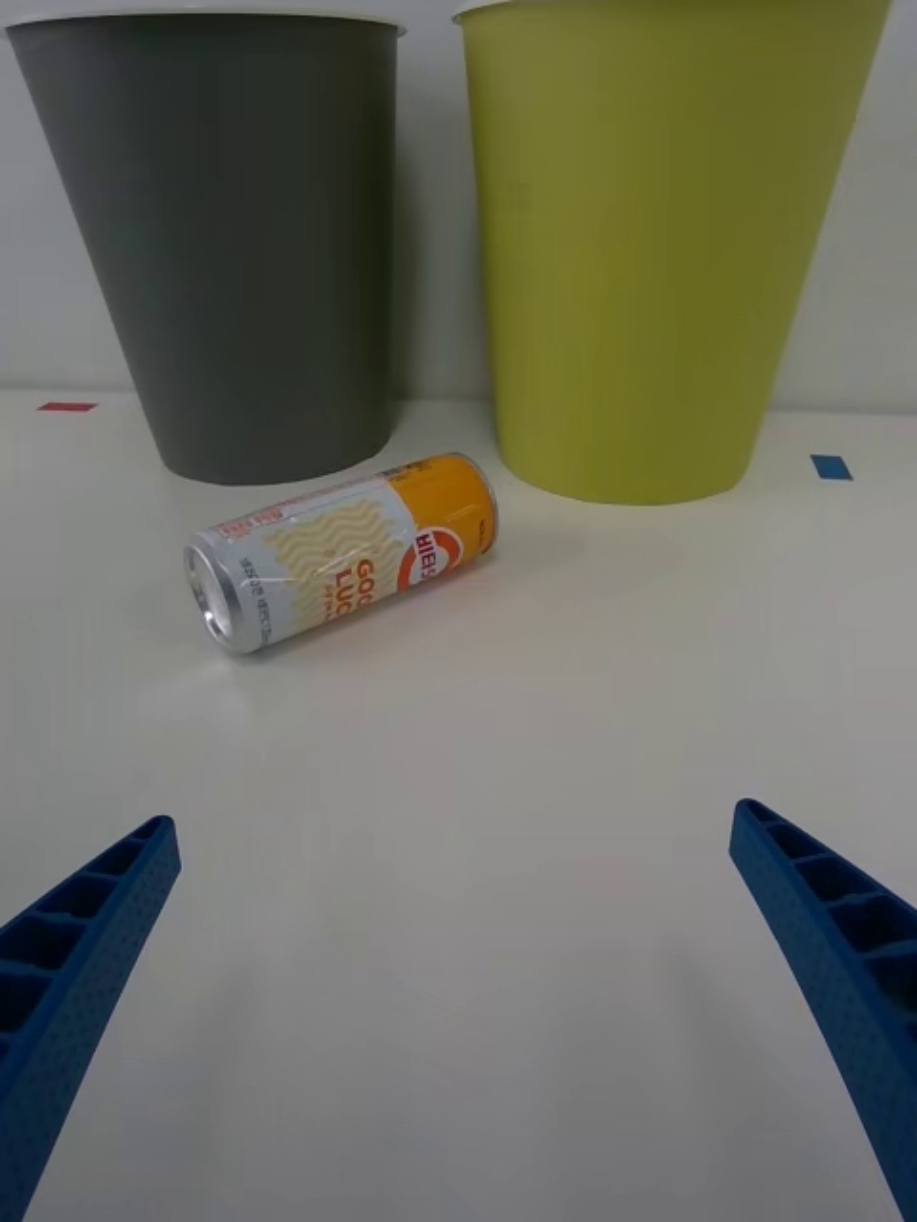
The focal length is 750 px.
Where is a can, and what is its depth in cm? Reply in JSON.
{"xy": [295, 566], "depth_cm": 29.6}
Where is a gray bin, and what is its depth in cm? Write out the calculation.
Pixel: (237, 218)
Opposite edges: (194, 477), (203, 13)
Size in the image = sqrt((203 - 194)^2 + (477 - 13)^2) = 464 px
True size: about 23.3 cm
Distance = focal length * true size / size in the image = 750 * 23.3 / 464 = 37.7 cm
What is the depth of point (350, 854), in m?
0.23
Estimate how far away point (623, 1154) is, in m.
0.16
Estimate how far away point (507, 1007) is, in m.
0.19
